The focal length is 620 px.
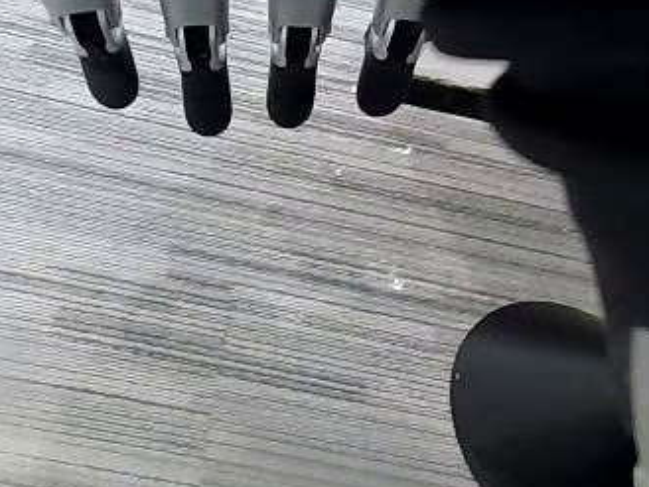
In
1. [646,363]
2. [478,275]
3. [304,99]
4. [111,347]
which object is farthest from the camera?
[478,275]

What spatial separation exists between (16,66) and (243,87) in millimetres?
241

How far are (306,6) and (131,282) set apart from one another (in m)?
0.442

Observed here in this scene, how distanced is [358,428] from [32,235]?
32.9cm

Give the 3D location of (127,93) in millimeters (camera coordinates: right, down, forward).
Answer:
(-52, -40, 155)

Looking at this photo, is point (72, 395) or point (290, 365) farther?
point (290, 365)

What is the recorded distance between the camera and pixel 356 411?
54.7cm

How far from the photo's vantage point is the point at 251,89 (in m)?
0.672

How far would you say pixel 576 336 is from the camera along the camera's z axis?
0.618 metres

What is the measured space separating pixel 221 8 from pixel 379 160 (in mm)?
539

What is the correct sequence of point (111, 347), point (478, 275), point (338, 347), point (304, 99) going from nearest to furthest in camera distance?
point (304, 99), point (111, 347), point (338, 347), point (478, 275)

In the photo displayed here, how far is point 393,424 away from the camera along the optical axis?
1.807 ft

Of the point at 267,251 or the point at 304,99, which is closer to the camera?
the point at 304,99

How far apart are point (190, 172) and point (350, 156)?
0.175 metres

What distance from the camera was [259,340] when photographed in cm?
54.8

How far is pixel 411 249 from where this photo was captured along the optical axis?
2.080 ft

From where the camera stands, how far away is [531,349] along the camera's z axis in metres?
0.596

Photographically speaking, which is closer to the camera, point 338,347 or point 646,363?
point 646,363

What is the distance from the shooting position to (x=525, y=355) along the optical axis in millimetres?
593

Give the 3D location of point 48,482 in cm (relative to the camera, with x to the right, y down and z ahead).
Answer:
(-20.6, 17.9, 45.0)

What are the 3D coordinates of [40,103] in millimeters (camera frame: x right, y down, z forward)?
(-286, -141, 584)

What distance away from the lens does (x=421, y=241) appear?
0.642 meters

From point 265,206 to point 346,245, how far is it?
0.290 feet
